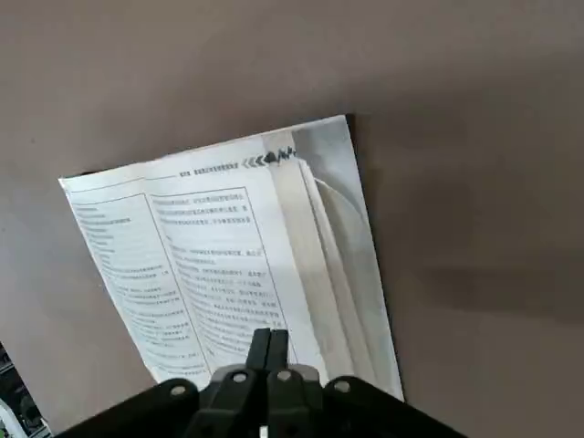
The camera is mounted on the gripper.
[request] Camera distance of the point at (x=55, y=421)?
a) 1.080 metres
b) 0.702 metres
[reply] a
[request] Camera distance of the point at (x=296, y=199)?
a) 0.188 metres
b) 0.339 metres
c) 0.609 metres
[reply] a
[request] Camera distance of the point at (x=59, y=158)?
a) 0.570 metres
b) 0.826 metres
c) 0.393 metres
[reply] c
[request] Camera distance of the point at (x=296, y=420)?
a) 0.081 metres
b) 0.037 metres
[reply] a
